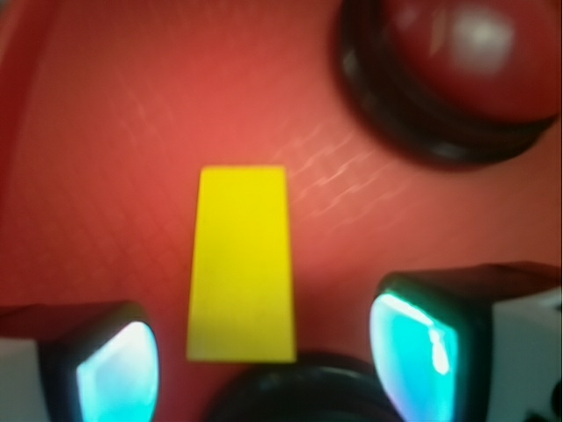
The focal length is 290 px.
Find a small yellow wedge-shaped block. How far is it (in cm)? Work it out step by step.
Pixel: (241, 298)
Opposite edges: (241, 167), (241, 361)
Size in the image = 361 − 167 = 194 px
Real size ≈ 5.8 cm
Distance from the camera = focal length × real size / size in the image = 290 × 5.8 / 194 = 8.7 cm
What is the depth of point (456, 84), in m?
0.079
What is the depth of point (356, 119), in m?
0.105
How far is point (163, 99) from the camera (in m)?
0.106
